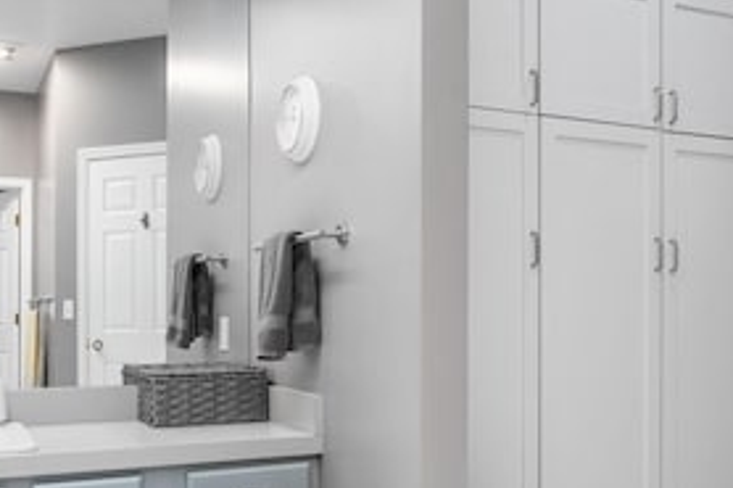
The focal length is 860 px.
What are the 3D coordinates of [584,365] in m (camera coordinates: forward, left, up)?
(2.60, -0.66, -0.37)

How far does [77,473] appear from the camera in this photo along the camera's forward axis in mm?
1992

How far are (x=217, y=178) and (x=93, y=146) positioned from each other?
396 mm

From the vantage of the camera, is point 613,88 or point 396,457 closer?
point 396,457

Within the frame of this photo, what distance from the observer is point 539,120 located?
2.55 m

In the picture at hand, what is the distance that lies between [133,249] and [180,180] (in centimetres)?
27

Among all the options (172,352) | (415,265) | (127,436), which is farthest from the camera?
(172,352)

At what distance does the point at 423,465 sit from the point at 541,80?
49.3 inches

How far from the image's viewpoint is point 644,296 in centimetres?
271

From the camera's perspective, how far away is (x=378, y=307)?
2.06 m

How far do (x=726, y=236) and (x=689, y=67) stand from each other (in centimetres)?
56

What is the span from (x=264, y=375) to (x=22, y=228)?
2.73ft

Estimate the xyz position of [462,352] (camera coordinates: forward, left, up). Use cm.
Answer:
(193, -22, -25)

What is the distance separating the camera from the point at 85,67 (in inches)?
103

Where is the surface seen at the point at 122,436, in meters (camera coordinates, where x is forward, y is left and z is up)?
(2.25, 0.66, -0.52)

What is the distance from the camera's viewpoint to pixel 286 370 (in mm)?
2576

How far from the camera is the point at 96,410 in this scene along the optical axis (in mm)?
2528

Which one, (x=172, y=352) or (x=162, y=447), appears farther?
(x=172, y=352)

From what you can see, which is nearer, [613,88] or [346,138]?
[346,138]

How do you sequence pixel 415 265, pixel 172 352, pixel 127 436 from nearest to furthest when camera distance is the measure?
pixel 415 265
pixel 127 436
pixel 172 352

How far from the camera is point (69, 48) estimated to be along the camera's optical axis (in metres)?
2.59

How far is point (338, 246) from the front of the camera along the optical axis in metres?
2.27

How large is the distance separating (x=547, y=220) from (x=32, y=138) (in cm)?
153
